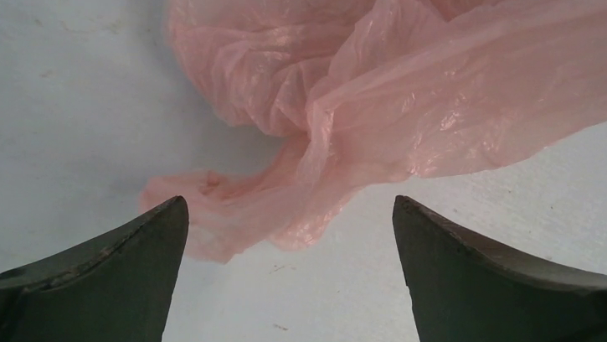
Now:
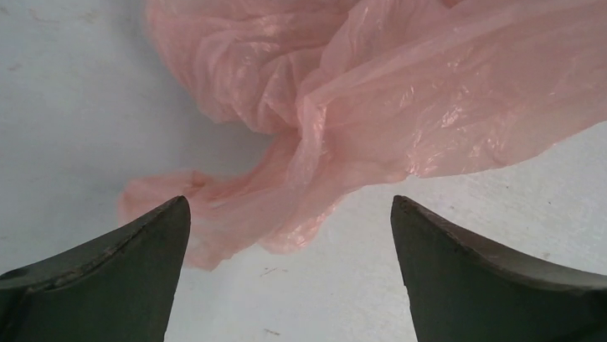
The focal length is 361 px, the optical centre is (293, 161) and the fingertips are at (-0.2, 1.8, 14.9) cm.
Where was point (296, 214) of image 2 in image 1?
[305, 212]
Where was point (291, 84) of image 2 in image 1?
[301, 90]
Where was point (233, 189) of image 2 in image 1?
[245, 188]
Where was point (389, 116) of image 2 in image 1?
[392, 121]
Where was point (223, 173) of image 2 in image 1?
[237, 172]
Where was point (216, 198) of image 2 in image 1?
[229, 196]
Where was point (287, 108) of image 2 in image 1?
[297, 113]
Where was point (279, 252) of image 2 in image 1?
[288, 249]
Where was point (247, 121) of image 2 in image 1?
[260, 125]
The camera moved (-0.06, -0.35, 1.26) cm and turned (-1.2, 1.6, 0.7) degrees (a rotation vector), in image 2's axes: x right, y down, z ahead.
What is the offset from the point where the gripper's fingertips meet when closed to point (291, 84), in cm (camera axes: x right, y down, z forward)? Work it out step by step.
In image 1: (301, 90)
Lens distortion: small
Without the rotation = (301, 90) rotated by (1.2, -1.6, -0.7) degrees = (290, 82)
Disparity in y = 82 − 84 = -2 px, too small to triangulate
Depth ≈ 20.4 cm
Right of the camera = (x − centre x) × depth / focal length = (291 − 293) × 20.4 / 361 = -0.1 cm
Down from the camera = (y − centre y) × depth / focal length = (84 − 161) × 20.4 / 361 = -4.4 cm
From the fingertips = (right, down, depth) − fingertips = (-0.1, -4.4, 20.4) − (-0.2, 1.8, 14.9) = (0.1, -6.2, 5.5) cm
Between the fingers? no
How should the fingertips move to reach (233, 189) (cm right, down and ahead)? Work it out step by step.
In image 1: (245, 188)
Lens distortion: small
Without the rotation = (245, 188) rotated by (1.2, -1.6, -0.7) degrees = (235, 181)
Disparity in y = 181 − 189 = -8 px, too small to triangulate
Depth ≈ 20.8 cm
Right of the camera = (x − centre x) × depth / focal length = (233 − 293) × 20.8 / 361 = -3.5 cm
Down from the camera = (y − centre y) × depth / focal length = (189 − 161) × 20.8 / 361 = 1.6 cm
From the fingertips = (right, down, depth) − fingertips = (-3.5, 1.6, 20.8) − (-0.2, 1.8, 14.9) = (-3.3, -0.2, 5.9) cm
Between the fingers? no
